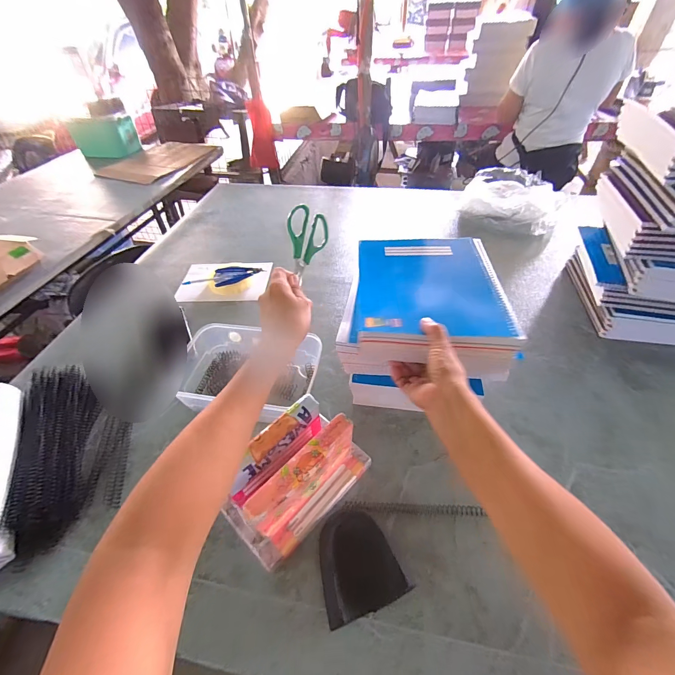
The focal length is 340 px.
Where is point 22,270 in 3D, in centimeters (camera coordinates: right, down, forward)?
(-103.3, -21.8, 110.4)

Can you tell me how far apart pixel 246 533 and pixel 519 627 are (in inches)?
12.67

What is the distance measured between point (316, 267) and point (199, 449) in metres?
0.620

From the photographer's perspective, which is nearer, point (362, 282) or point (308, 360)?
point (362, 282)

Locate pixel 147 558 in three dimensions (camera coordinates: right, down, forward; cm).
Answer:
(-12.4, 14.4, 21.9)

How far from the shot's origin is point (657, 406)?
526 millimetres

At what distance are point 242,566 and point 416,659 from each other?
0.707 ft

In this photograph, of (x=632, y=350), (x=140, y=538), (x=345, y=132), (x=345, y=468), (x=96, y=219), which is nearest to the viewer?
(x=140, y=538)

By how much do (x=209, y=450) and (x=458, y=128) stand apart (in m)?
2.092

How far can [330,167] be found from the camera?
5.400 ft

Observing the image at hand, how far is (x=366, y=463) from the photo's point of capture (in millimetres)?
481

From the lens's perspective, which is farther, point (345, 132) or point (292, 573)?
point (345, 132)

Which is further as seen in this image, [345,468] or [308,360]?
[308,360]

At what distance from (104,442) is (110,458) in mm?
33

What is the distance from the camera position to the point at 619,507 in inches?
17.21

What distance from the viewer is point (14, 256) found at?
1.099 metres

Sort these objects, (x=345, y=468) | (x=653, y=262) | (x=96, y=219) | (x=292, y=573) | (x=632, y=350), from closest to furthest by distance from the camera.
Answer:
(x=292, y=573) < (x=345, y=468) < (x=653, y=262) < (x=632, y=350) < (x=96, y=219)

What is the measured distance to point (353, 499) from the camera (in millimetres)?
458

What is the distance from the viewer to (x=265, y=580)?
396 millimetres

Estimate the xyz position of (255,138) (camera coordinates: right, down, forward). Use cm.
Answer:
(-46.5, -113.3, 191.4)

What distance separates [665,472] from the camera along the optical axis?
1.513 ft

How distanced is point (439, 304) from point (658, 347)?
0.441m

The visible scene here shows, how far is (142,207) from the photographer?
5.289 ft
